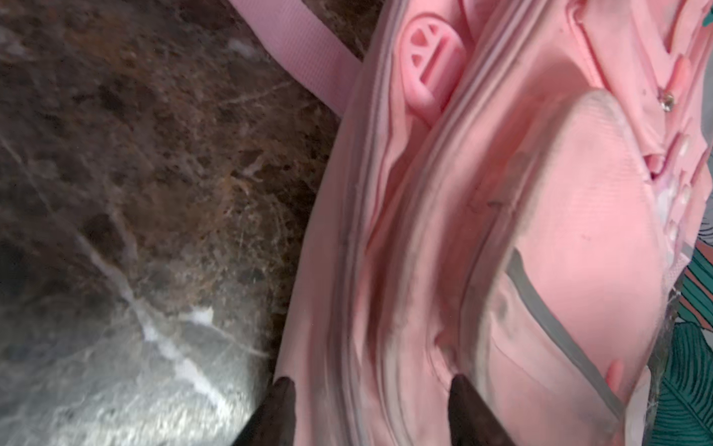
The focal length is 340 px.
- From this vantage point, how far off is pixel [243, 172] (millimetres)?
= 130
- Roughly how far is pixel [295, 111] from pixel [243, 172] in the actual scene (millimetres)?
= 31
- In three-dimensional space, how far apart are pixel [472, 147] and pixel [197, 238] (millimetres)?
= 104
